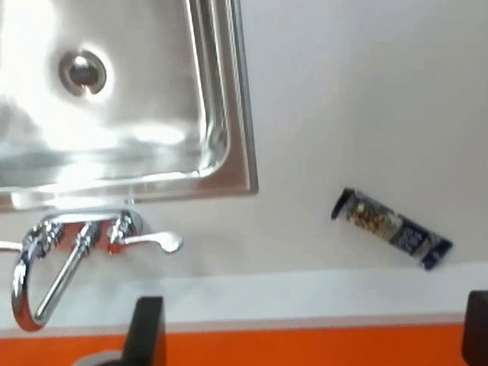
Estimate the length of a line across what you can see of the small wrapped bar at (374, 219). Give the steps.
Actual size ≈ 16.7 cm
Edges: (337, 200), (443, 257)
Apparent size = sqrt((443 - 337)^2 + (257 - 200)^2) = 120 px
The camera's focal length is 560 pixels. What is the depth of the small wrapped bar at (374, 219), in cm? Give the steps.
Distance from the camera = focal length * actual size / apparent size = 560 * 16.7 / 120 = 77.9 cm
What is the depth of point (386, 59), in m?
0.63
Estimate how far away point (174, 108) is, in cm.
79.3
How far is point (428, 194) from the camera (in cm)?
71.1
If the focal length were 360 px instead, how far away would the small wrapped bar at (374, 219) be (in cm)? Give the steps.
Distance from the camera = focal length * actual size / apparent size = 360 * 16.7 / 120 = 50.1 cm
